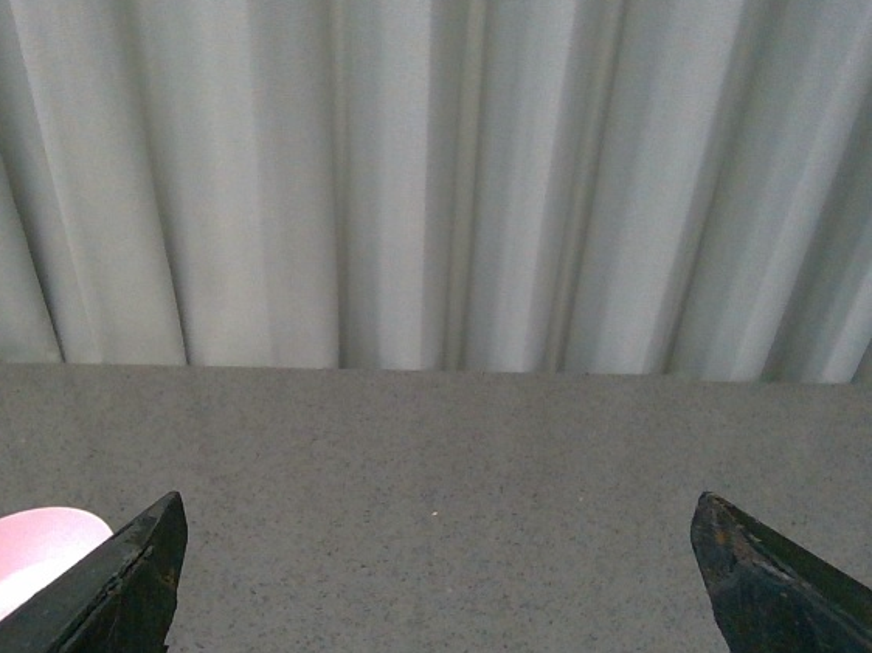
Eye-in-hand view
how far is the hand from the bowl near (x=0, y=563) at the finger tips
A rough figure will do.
The bowl near (x=0, y=563) is 44cm away.
